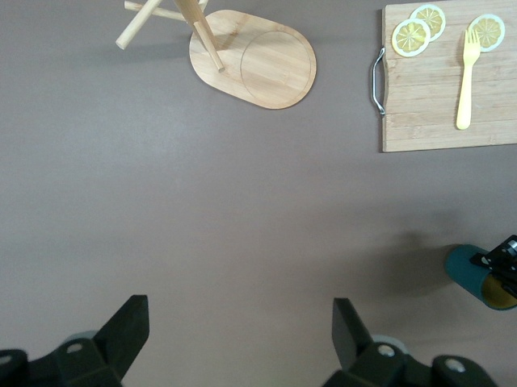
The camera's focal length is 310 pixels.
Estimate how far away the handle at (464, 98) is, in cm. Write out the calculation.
Real span ~ 10.3 cm
Endpoints: (462, 129), (467, 66)
Apparent span = sqrt((467 - 462)**2 + (129 - 66)**2) = 63 px
Depth = focal length * real span / apparent span = 310 * 10.3 / 63 = 50.7 cm
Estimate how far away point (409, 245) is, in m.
0.589
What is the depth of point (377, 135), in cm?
55.5
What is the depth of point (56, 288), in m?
0.610
